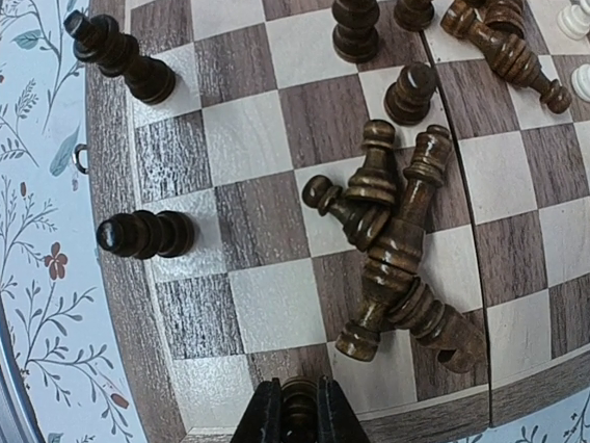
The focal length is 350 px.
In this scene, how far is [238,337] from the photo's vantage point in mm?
122

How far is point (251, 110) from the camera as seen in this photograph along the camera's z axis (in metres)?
0.123

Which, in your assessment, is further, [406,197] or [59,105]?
[59,105]

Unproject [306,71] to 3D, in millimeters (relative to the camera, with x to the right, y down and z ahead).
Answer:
(4, -55, 121)

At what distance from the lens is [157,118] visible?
0.127 metres

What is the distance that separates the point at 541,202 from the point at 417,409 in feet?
0.297

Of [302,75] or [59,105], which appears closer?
[302,75]

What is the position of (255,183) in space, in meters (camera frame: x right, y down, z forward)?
(-0.014, -0.013, 0.122)

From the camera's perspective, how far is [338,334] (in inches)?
4.66

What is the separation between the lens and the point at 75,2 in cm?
16.2

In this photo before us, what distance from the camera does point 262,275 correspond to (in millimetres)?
121

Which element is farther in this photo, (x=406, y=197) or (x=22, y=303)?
(x=22, y=303)

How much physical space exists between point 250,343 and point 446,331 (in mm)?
67

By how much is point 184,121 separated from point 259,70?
34mm

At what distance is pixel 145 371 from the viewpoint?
125mm

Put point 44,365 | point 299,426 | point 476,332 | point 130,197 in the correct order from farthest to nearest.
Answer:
point 44,365 > point 130,197 > point 476,332 > point 299,426

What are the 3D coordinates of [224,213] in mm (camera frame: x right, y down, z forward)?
(-25, -3, 123)

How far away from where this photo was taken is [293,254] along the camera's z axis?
0.121 metres

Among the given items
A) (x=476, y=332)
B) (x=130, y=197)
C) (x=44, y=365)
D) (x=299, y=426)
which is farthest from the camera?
(x=44, y=365)

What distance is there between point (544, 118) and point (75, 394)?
10.36 inches

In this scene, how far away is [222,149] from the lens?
124 mm

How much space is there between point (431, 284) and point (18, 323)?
219mm

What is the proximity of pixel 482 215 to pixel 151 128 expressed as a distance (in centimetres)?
12.8
